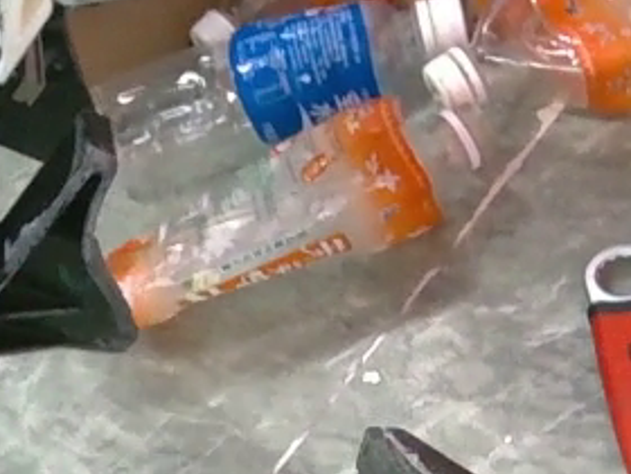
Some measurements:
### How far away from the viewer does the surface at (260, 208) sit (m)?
about 0.481 m

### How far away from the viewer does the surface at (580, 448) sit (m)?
about 0.398 m

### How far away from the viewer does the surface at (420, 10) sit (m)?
about 0.513 m

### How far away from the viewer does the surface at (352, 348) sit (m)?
about 0.460 m

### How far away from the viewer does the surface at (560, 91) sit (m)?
about 0.487 m

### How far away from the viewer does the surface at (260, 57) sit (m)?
about 0.506 m

